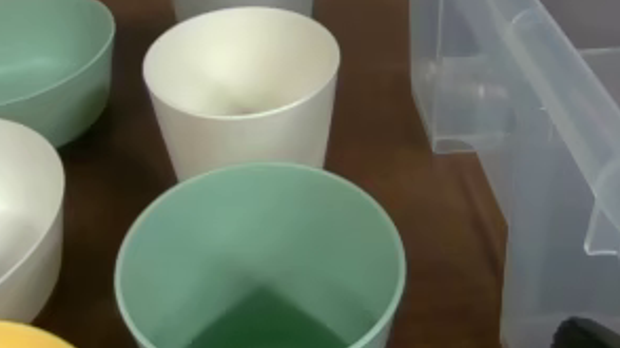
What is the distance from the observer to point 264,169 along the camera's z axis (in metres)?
0.215

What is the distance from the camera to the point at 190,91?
29.1 centimetres

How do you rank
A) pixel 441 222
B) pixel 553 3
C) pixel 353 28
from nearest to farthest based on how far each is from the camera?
1. pixel 441 222
2. pixel 553 3
3. pixel 353 28

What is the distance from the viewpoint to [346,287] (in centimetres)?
22.9

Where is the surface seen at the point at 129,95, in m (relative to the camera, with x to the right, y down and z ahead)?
(-0.105, -0.045, 0.386)

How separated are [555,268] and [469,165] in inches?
5.40

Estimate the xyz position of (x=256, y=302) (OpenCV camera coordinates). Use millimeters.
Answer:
(-20, 45, 248)

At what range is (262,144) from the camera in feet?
0.806

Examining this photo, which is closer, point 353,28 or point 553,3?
point 553,3

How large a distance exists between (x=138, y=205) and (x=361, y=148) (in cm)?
11.4

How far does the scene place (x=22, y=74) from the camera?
15.76 inches

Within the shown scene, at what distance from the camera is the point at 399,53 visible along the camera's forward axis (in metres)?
0.414

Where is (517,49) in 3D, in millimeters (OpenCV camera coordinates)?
(50, -31, 171)

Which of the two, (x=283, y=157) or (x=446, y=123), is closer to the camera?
(x=283, y=157)

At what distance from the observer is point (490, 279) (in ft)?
0.942

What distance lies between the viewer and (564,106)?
15.6cm

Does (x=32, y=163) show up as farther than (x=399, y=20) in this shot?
No

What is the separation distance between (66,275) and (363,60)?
8.39 inches

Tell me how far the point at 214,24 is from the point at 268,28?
0.077 ft

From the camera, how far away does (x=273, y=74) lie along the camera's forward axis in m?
0.299

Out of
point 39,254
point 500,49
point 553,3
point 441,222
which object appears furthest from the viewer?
point 553,3

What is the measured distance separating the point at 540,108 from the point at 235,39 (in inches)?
6.28

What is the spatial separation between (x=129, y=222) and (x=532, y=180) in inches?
7.32
